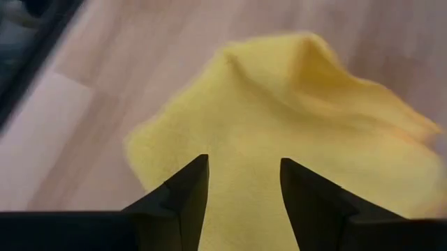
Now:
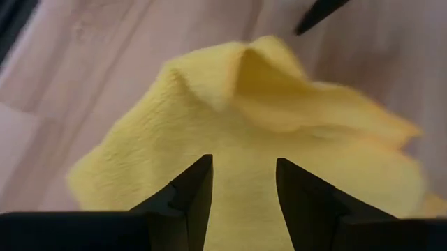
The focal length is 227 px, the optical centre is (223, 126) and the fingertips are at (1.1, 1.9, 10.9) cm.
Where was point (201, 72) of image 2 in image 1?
[258, 59]
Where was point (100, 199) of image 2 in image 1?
[152, 166]
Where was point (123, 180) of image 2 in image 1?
[175, 149]
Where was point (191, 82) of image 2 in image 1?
[246, 68]
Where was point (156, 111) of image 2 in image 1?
[211, 91]
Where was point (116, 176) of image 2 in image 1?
[169, 145]
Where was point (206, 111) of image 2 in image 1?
[257, 95]
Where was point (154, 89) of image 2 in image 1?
[209, 70]
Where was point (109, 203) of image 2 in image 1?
[159, 170]
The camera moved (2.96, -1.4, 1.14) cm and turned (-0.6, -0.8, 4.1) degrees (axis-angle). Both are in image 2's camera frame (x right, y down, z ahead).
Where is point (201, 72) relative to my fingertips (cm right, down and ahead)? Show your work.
Match in image 1: (258, 59)
Lens distortion: small
With the camera's turn undone = (258, 59) rotated by (0.6, 0.8, -4.1) degrees = (256, 54)
Parallax in x = 256 − 201 = 55 px
Pixels from centre = 256 − 223 = 33 px
Depth = (focal length × move right − pixels from centre × move ahead) / parallax = (227 × 2.96 − 33 × 1.14) / 55 = (671.92 − 37.62) / 55 = 634.3 / 55 = 11.5 cm
Right of the camera = (x − centre x) × depth / focal length = (201 − 223) × 11.5 / 227 = -1.1 cm
Down from the camera = (y − centre y) × depth / focal length = (72 − 126) × 11.5 / 227 = -2.7 cm
Offset = (right, down, depth) − fingertips = (-1.1, -2.7, 11.5) − (1.1, 1.9, 10.9) = (-2.2, -4.6, 0.6) cm
If I closed now, would that point be between the fingertips? no
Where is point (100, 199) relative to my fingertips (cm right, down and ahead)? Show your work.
Match in image 1: (152, 166)
Lens distortion: small
With the camera's turn undone = (152, 166) rotated by (0.6, 0.8, -4.1) degrees = (159, 168)
Parallax in x = 159 − 100 = 59 px
Pixels from centre = 159 − 223 = -64 px
Depth = (focal length × move right − pixels from centre × move ahead) / parallax = (227 × 2.96 − (-64) × 1.14) / 59 = (671.92 − (-72.96)) / 59 = 744.88 / 59 = 12.6 cm
Right of the camera = (x − centre x) × depth / focal length = (100 − 223) × 12.6 / 227 = -6.8 cm
Down from the camera = (y − centre y) × depth / focal length = (199 − 126) × 12.6 / 227 = 4.1 cm
Offset = (right, down, depth) − fingertips = (-6.8, 4.1, 12.6) − (1.1, 1.9, 10.9) = (-7.9, 2.2, 1.7) cm
If I closed now, would that point be between the fingertips? no
